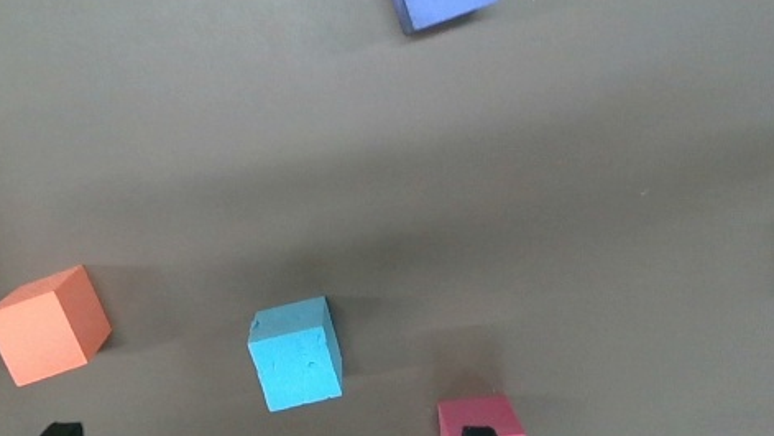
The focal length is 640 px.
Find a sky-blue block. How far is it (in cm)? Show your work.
Location: (294, 347)
Edges: (284, 307), (307, 404)
Apparent span = sqrt((307 - 284)^2 + (404 - 307)^2) = 100 px
Actual span ≈ 7.7 cm
Distance from the camera = focal length * actual span / apparent span = 640 * 7.7 / 100 = 49.3 cm
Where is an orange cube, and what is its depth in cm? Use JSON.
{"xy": [50, 324], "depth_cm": 47.0}
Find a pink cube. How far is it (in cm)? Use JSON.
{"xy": [492, 410], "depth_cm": 52.4}
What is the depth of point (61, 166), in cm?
50.3
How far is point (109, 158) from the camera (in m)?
0.501
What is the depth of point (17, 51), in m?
0.483
